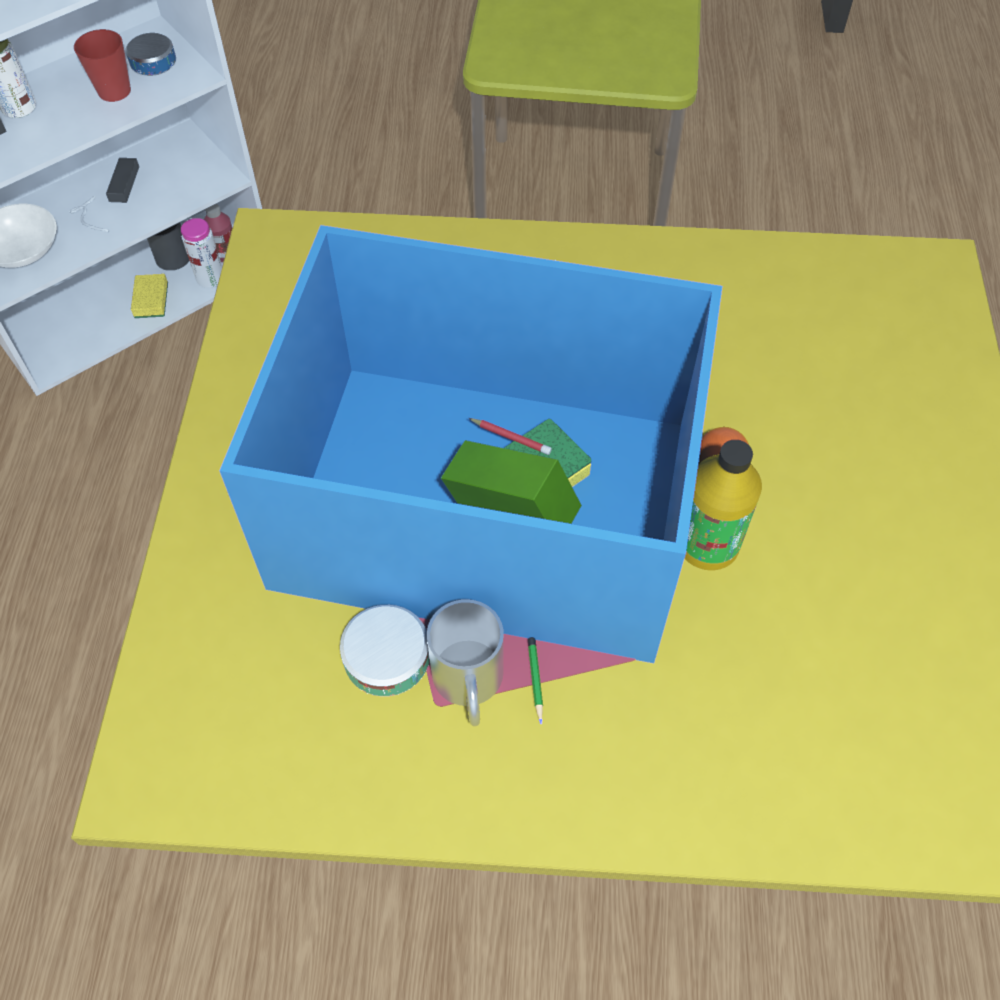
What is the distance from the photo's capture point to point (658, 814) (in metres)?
1.014

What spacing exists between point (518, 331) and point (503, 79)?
108.9cm

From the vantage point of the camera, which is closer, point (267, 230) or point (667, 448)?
point (667, 448)

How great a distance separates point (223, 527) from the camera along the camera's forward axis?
1177 millimetres

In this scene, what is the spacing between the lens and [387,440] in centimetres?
123.2

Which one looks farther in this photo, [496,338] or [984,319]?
[984,319]

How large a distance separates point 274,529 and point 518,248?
1.820ft

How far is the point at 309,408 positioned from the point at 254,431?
6.23 inches

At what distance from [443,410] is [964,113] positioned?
81.35 inches

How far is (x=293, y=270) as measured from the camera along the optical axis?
4.503 feet

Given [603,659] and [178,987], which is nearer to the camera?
[603,659]

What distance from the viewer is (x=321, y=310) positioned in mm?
1129

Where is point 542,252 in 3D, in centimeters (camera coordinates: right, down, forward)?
(5.3, -30.9, 138.8)

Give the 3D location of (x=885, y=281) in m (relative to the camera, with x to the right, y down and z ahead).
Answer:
(0.472, -0.268, 1.362)

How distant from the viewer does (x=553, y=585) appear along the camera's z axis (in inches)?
39.37

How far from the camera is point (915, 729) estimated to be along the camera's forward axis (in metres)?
1.057

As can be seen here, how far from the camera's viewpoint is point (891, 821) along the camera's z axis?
1.011 m
